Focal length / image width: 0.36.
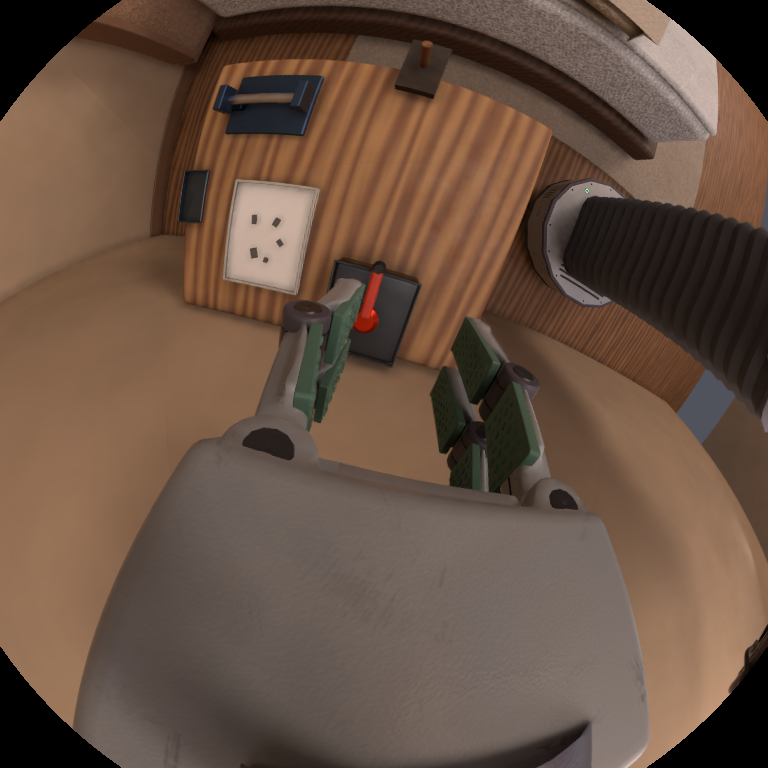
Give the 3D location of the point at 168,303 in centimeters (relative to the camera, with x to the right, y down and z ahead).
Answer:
(-54.6, -20.4, 54.3)

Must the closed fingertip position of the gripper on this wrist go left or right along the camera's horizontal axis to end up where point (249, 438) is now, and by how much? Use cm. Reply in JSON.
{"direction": "left", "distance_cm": 2.8}

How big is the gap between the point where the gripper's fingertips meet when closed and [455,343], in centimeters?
3.0

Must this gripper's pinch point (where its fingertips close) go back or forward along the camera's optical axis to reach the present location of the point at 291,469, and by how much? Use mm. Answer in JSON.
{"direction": "back", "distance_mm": 93}

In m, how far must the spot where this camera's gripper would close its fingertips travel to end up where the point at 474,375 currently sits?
0.037

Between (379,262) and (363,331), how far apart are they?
130 mm

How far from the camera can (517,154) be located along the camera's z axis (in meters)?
0.353

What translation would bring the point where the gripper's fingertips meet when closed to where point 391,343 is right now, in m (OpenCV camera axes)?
(0.007, -0.068, 0.414)

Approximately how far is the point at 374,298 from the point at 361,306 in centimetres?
3.5

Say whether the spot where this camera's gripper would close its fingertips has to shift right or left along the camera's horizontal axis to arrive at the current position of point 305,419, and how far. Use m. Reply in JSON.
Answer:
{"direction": "left", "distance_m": 0.024}

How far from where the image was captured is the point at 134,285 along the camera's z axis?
0.571 metres

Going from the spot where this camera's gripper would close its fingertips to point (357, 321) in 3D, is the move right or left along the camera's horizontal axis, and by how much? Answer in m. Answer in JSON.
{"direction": "left", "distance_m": 0.055}

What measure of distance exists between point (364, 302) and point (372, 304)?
0.55 inches

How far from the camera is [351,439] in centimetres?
39.3

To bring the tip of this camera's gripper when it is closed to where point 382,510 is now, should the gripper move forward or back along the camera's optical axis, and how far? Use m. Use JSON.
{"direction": "back", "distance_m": 0.094}

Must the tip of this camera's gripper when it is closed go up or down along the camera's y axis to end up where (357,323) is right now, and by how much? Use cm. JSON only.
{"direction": "up", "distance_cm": 9.6}

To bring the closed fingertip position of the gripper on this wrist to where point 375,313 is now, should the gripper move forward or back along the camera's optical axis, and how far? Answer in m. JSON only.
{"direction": "forward", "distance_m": 0.354}

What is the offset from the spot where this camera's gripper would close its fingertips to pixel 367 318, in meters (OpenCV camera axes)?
(-0.036, -0.102, 0.347)

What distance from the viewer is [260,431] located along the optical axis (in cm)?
4.0

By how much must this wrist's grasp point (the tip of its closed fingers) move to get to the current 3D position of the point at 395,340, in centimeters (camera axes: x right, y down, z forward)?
(1.5, -7.3, 41.0)
